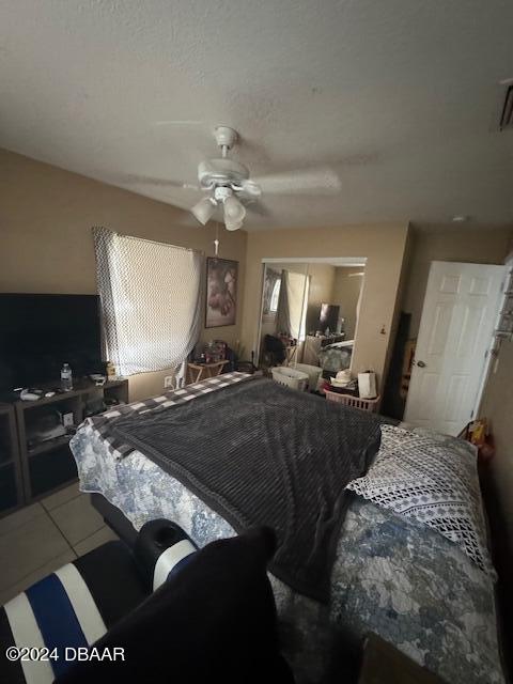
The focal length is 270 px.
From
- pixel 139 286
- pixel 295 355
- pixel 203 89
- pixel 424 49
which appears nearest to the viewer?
pixel 424 49

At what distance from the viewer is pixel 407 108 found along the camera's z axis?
1133 mm

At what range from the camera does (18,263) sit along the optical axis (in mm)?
1949

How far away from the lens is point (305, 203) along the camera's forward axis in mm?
2422

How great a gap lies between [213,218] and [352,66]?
97.3 inches

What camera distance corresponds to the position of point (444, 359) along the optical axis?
9.73 feet

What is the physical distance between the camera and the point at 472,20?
2.52 feet

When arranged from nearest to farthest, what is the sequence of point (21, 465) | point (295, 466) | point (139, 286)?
point (295, 466) < point (21, 465) < point (139, 286)

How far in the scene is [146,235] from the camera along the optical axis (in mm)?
2688

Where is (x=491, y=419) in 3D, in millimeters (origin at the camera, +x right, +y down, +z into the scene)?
(1829, 604, 2078)

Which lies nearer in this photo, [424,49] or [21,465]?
[424,49]

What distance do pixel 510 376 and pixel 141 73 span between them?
2.73m

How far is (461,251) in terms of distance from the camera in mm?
2922

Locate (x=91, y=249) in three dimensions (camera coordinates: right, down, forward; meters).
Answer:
(-1.43, -0.80, 2.32)

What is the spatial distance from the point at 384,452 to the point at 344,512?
1.62 ft

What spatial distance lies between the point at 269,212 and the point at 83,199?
1673 mm

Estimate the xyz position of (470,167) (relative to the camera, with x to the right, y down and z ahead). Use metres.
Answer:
(1.25, -1.02, 1.56)

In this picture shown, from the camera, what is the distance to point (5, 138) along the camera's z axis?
5.41ft

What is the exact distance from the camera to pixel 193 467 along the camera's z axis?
4.32 feet

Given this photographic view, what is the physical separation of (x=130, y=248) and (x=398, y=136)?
228 cm

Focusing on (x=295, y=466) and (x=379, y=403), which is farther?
(x=379, y=403)

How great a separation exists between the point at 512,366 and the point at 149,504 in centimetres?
249

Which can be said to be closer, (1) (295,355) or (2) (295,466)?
(2) (295,466)
